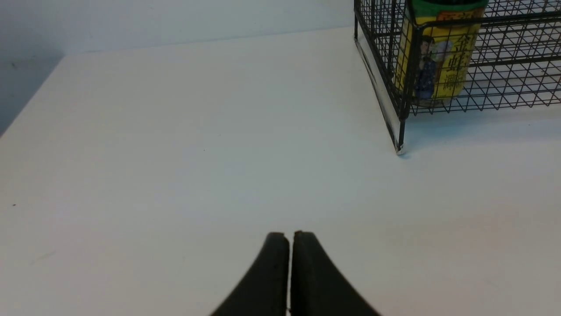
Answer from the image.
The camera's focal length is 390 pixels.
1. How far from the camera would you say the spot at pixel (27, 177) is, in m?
From where the picture was taken, the spot at pixel (27, 177) is about 0.369 m away.
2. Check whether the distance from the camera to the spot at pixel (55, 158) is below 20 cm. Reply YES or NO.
NO.
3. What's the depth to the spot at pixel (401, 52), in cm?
The spot at pixel (401, 52) lies at roughly 32.9 cm from the camera.
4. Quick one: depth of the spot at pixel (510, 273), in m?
The z-distance from the camera to the spot at pixel (510, 273) is 0.265 m.
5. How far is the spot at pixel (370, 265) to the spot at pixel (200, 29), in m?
The estimated distance from the spot at pixel (200, 29) to the spot at pixel (370, 265) is 0.416 m.
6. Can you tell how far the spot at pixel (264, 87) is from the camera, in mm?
Seen from the camera, the spot at pixel (264, 87) lies at a depth of 463 mm.
